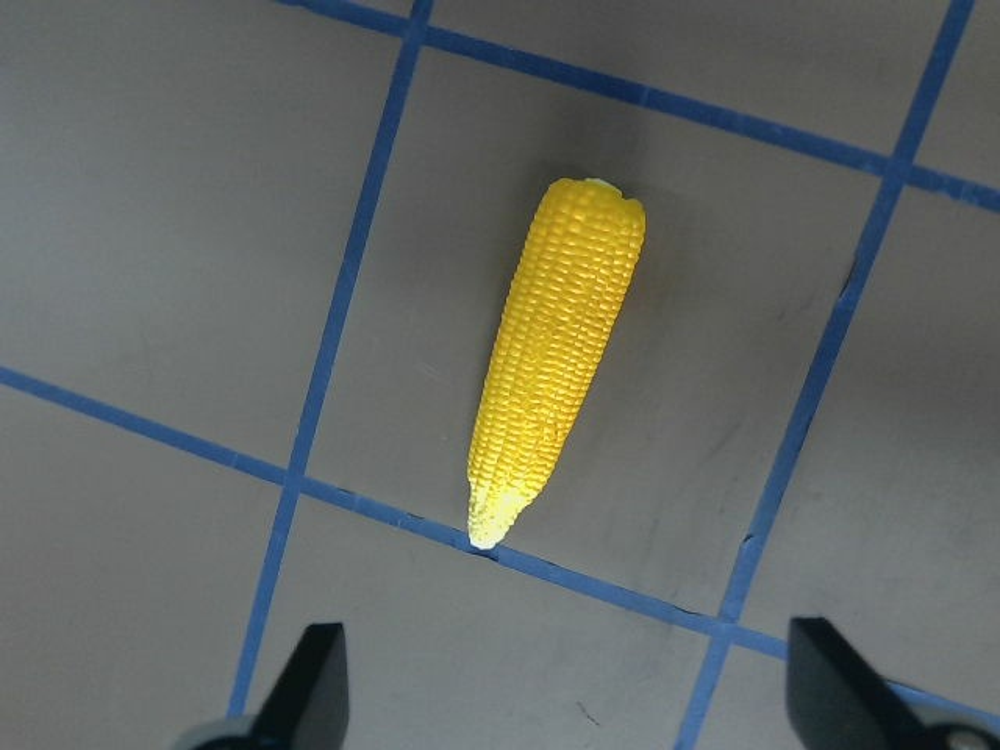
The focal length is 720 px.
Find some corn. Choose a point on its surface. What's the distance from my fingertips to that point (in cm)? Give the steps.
Where the fingertips would meet: pixel (560, 637), depth ≈ 16.0 cm
Corn: pixel (585, 235), depth ≈ 30.9 cm
Forward = object depth - fingertip depth = 30.9 - 16.0 = 14.9 cm
Right of the fingertips ≈ 2.2 cm
Down from the fingertips ≈ -11.8 cm
Total distance = √(forward² + right² + down²) = √(14.9² + 2.2² + (-11.8)²) = 19.1 cm
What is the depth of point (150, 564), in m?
0.410
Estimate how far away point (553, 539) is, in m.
0.376
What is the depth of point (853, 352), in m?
0.343
